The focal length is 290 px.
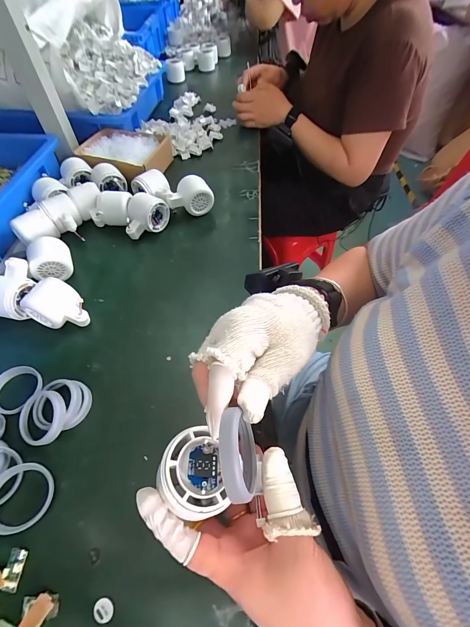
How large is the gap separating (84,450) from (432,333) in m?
0.361

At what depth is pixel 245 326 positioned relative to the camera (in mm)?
217

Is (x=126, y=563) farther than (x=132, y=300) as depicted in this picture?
No

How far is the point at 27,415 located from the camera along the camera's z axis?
335mm

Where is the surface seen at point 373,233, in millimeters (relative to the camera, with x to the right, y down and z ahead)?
(1118, -641, 2334)

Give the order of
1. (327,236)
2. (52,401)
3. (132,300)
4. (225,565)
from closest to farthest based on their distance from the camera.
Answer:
(225,565)
(52,401)
(132,300)
(327,236)

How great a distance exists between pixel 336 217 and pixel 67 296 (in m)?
0.879

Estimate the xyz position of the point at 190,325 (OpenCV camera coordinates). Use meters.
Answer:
(-0.064, 0.018, 0.420)

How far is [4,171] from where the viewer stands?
0.628m

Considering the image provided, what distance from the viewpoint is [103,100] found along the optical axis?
2.132ft

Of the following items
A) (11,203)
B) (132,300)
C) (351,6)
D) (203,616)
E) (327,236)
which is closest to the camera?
(203,616)

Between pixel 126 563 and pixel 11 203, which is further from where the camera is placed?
pixel 11 203

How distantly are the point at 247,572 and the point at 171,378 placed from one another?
22.9 cm

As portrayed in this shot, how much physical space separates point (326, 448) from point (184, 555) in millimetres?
172

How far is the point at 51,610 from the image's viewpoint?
24.8cm

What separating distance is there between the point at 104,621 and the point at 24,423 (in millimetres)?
207

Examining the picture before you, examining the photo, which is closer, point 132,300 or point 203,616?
point 203,616

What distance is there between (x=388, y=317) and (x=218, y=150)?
0.674m

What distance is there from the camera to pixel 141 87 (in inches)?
29.83

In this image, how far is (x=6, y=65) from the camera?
581mm

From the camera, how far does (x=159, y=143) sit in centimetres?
65.8

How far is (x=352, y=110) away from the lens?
28.73 inches

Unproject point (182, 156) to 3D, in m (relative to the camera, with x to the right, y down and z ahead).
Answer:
(-0.129, -0.387, 0.714)
